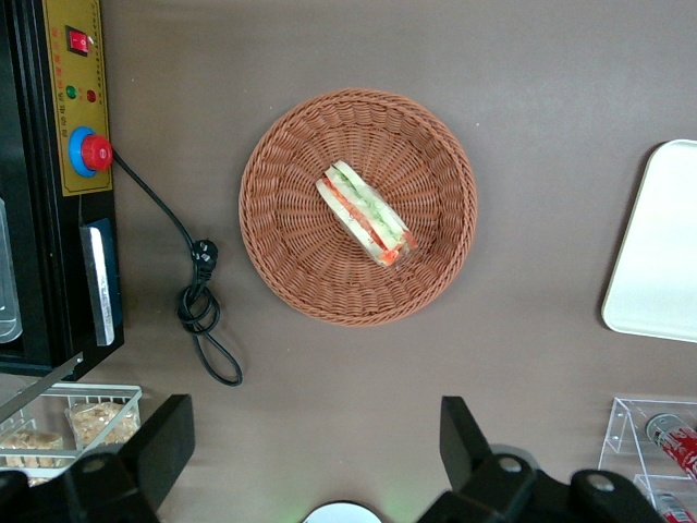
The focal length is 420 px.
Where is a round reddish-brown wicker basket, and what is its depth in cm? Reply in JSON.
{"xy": [294, 251], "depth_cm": 57.7}
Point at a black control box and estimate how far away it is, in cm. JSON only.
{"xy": [64, 163], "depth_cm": 46.1}
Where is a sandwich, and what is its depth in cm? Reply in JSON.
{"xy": [366, 215], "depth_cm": 47.8}
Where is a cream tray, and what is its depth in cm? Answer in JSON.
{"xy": [658, 251], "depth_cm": 57.0}
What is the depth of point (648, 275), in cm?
57.9
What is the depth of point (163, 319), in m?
0.624
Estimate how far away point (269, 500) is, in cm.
70.5
